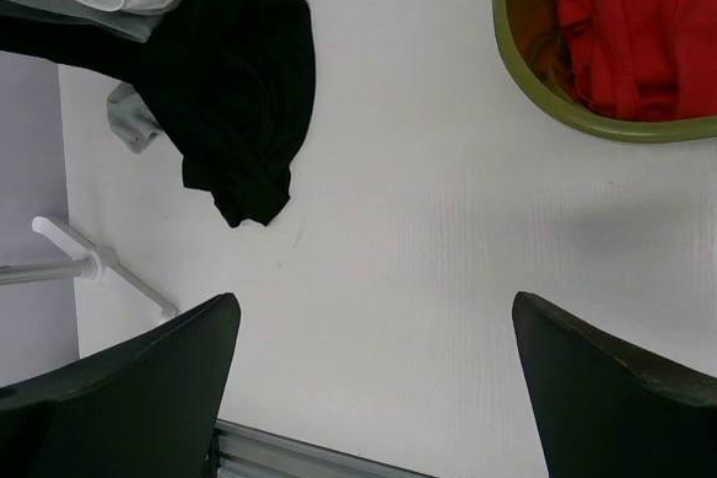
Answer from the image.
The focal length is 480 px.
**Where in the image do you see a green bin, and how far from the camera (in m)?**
(515, 57), 0.226m

